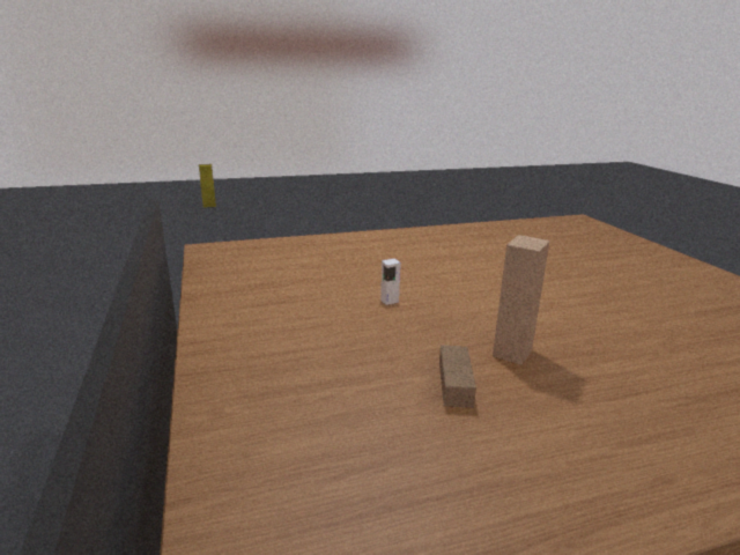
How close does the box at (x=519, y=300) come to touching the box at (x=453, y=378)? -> 0.048 m
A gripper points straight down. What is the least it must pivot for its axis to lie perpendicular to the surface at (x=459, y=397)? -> 90°
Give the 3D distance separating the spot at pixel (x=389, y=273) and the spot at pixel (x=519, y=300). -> 0.250 m
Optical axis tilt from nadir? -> 67°
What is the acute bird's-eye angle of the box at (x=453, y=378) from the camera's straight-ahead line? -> 3°
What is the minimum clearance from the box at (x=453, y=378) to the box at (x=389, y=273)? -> 0.197 m
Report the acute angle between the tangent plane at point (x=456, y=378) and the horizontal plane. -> 0°
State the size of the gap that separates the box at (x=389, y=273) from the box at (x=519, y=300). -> 0.202 m
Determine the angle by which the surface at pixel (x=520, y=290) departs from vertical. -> 0°
